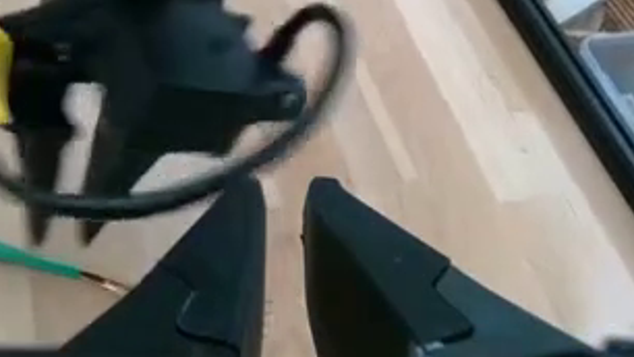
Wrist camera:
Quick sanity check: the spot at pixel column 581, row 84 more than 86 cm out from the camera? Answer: No.
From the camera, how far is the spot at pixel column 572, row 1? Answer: 176.0 cm.
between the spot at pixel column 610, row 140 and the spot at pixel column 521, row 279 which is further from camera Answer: The spot at pixel column 610, row 140.
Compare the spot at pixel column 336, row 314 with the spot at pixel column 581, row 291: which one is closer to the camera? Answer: The spot at pixel column 336, row 314.
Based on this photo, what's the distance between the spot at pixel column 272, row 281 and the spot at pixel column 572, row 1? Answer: 163.1 cm.
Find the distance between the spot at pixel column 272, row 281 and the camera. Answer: 35.7 cm.
